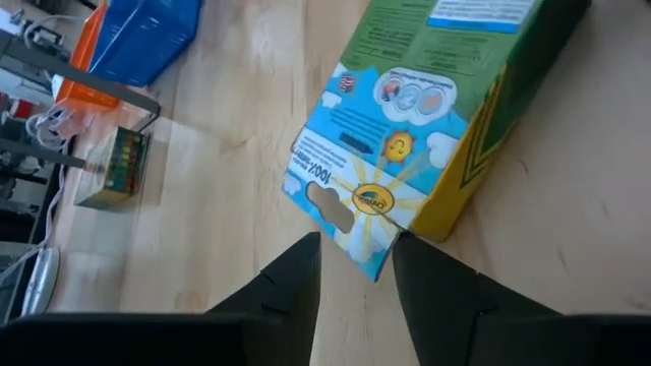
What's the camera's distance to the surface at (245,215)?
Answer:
Measured from the camera, the surface at (245,215) is 20.6cm away.
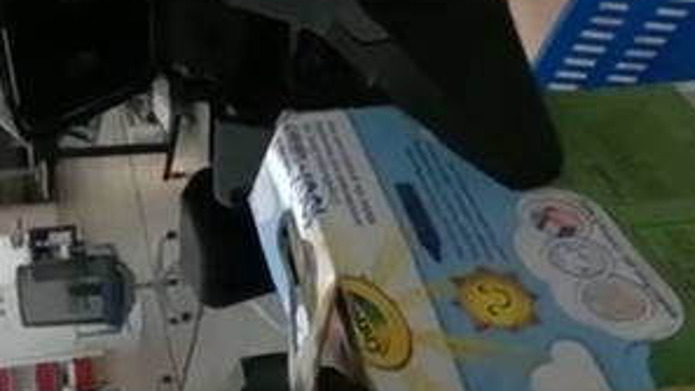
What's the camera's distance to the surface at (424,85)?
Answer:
Measured from the camera, the surface at (424,85) is 13.8cm away.
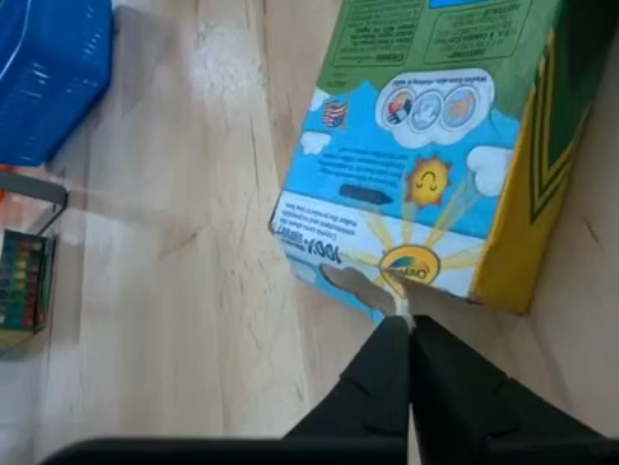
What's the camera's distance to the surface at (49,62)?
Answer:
Measured from the camera, the surface at (49,62) is 33.0cm away.
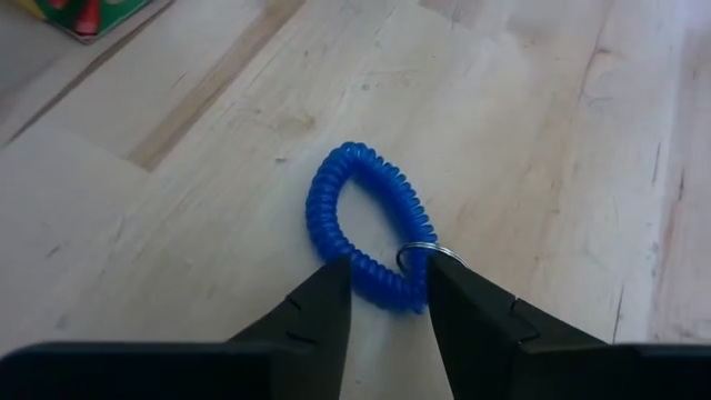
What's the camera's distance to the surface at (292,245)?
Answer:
Measured from the camera, the surface at (292,245) is 11.7cm away.
